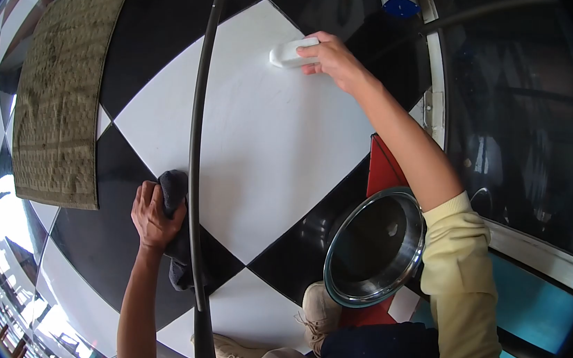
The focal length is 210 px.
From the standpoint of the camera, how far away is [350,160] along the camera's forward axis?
1.417ft

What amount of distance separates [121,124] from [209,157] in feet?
0.651

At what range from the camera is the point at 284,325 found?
17.63 inches

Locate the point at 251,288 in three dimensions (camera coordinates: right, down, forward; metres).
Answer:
(-0.074, 0.241, 0.423)

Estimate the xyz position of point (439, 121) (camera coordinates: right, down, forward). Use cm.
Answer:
(40.4, -14.6, 44.1)

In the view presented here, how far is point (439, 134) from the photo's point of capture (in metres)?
0.448

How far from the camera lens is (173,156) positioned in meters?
0.345

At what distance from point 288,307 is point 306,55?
0.524 meters

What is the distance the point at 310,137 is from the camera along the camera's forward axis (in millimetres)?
403

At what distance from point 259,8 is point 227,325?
0.721 metres

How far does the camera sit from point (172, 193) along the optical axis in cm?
31.4

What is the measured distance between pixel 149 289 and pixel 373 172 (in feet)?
1.601

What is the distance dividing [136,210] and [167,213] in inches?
2.38

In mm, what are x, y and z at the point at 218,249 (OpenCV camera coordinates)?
(-133, 141, 396)

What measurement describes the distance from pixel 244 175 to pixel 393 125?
263 millimetres

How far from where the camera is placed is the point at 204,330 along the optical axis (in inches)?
10.75

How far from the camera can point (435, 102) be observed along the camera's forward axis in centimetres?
44.8

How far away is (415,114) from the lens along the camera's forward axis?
45.3cm
